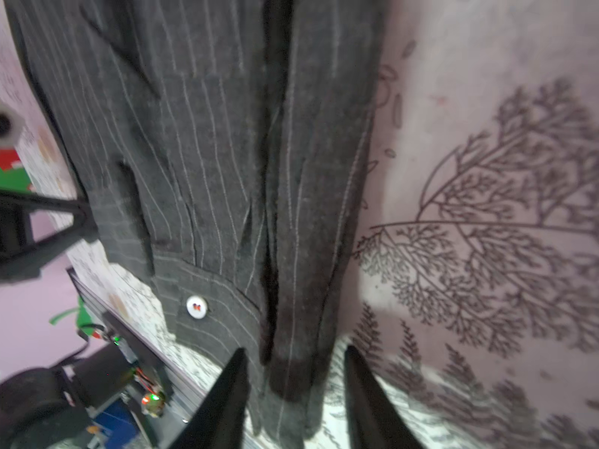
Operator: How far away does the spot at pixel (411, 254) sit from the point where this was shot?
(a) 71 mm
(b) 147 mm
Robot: (a) 71 mm
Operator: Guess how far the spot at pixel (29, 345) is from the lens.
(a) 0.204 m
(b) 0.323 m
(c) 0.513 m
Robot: (c) 0.513 m
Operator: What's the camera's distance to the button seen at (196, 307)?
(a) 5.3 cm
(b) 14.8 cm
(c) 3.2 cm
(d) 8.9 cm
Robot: (b) 14.8 cm
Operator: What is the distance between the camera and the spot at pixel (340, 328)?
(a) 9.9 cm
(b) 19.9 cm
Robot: (a) 9.9 cm
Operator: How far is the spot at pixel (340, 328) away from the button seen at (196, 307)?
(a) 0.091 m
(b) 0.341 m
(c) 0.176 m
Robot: (a) 0.091 m
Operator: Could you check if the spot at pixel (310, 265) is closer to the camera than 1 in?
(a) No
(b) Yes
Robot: (a) No
